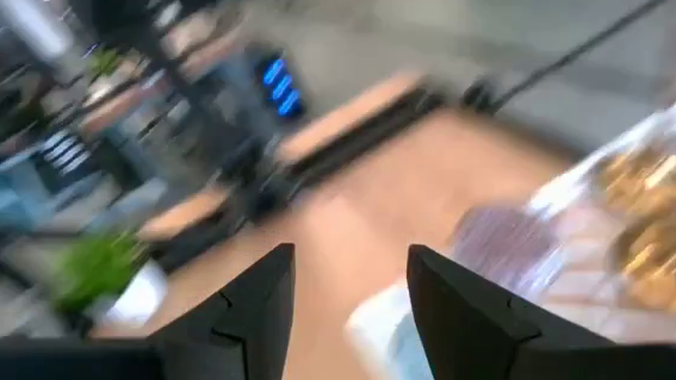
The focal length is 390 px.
Point 297,26 lies at roughly 444.8 cm from the camera.
Comparing how far point 583,14 and point 259,219 are from the camera, the nearer is point 259,219.
Point 259,219 and point 341,232 sit about 16.2 cm from each other.
A straight line from point 297,26 to point 417,242 would be 444.0 cm long.
